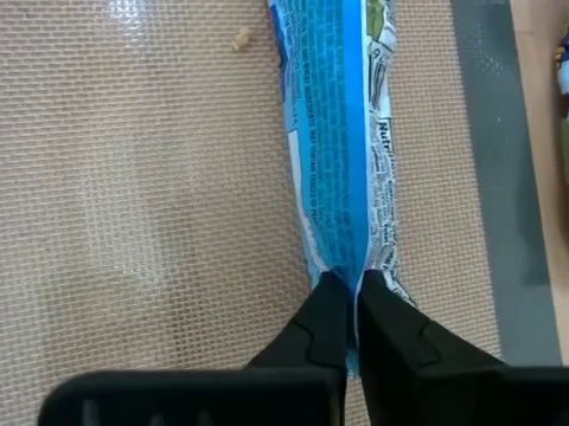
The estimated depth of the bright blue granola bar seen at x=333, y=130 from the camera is 11.2 centimetres.
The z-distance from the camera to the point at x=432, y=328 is 7.0 centimetres.
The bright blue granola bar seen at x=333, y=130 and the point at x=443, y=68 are 5.8 centimetres apart.
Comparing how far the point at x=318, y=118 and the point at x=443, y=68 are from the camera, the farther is the point at x=443, y=68.
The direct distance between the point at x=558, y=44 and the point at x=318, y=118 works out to 11.1 centimetres.
